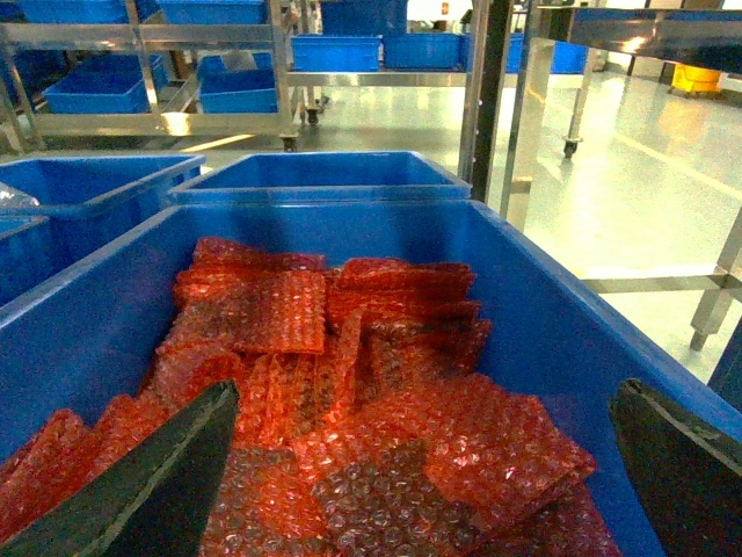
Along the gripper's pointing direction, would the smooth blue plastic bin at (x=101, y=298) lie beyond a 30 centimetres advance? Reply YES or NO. NO
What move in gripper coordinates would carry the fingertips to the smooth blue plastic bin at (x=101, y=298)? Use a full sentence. Using the gripper's own axes, the move from the fingertips to the smooth blue plastic bin at (x=101, y=298) is 21.6 centimetres to the left, 10.6 centimetres down and 21.1 centimetres forward.
